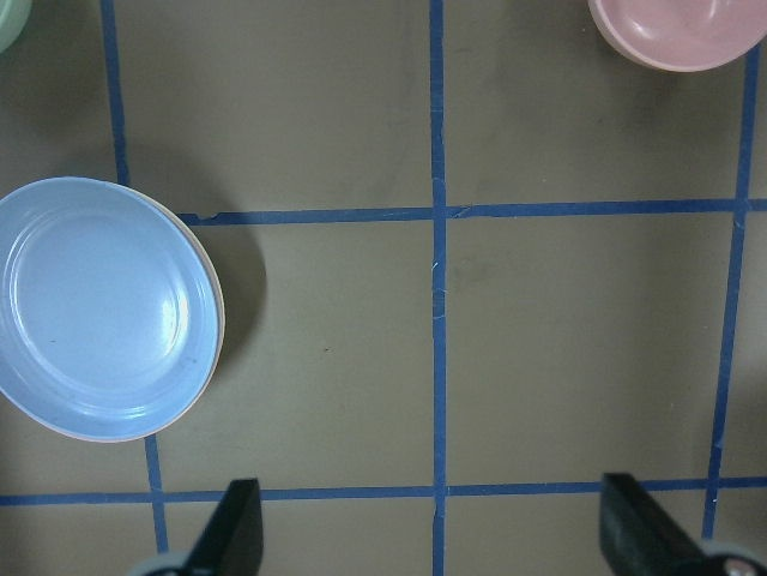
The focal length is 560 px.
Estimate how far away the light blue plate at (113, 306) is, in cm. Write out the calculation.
Physical size ≈ 20.3 cm
Opposite edges: (111, 184), (111, 441)
Size in the image = 441 − 184 = 257 px
Depth = focal length × physical size ÷ size in the image = 560 × 20.3 ÷ 257 = 44.2 cm
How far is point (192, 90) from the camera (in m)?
0.42
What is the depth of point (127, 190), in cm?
39.6
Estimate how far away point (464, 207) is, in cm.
43.8
